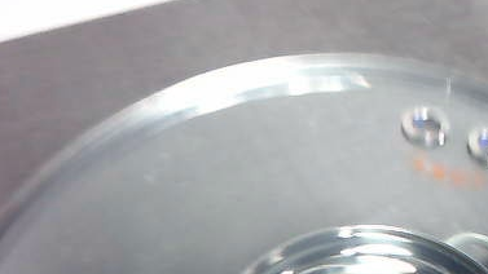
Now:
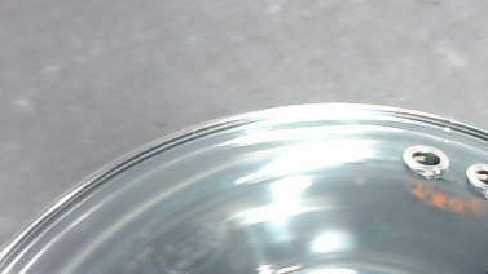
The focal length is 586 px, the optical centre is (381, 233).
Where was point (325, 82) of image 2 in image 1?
[346, 175]
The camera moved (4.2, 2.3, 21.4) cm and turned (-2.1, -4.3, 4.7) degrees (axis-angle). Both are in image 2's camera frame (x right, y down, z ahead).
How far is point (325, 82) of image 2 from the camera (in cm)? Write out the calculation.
Same point in image 1: (346, 175)
Lens distortion: small
Corrected for the turn = (346, 175) rotated by (2.1, 4.3, -4.7) degrees = (384, 155)
Shift in y = 155 - 82 = 73 px
Pixels from centre = 155 - 233 = -78 px
Depth = (focal length * move down - pixels from centre * move ahead) / shift = (586 * 2.3 - (-78) * 21.4) / 73 = (1347.8 - (-1669.2)) / 73 = 3017 / 73 = 41.3 cm
